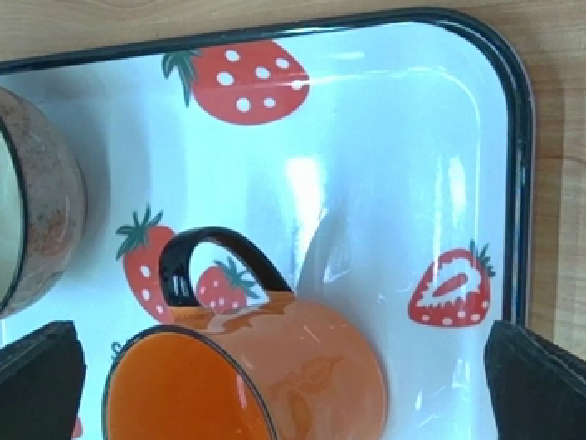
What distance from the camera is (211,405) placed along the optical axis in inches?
12.61

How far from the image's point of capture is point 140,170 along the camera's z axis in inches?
14.80

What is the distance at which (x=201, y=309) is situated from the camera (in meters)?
0.266

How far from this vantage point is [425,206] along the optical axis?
28.7 cm

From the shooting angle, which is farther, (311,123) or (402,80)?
(311,123)

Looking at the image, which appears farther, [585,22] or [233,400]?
[233,400]

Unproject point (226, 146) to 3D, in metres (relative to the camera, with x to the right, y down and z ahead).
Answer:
(-0.032, -0.034, 0.342)

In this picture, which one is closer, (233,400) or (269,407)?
(269,407)

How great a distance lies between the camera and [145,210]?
0.376 metres

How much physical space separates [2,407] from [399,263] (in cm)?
20.9

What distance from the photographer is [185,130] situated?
0.357 metres

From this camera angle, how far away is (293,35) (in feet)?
0.999

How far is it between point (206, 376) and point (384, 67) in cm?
15.3

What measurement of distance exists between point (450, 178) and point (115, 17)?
0.680 feet

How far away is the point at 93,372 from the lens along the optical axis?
41.1cm

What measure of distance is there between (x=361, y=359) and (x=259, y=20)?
0.522 feet

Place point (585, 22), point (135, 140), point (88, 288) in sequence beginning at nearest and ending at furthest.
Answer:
point (585, 22)
point (135, 140)
point (88, 288)

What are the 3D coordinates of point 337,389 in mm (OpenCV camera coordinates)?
(17, 64, 269)

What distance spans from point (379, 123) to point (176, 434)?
0.155 m

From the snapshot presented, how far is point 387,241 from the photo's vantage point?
0.978 ft

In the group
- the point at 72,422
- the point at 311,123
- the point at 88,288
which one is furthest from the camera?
the point at 88,288

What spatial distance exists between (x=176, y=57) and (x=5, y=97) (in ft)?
0.284

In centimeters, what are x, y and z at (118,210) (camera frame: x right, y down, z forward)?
(-9.5, -0.5, 38.7)
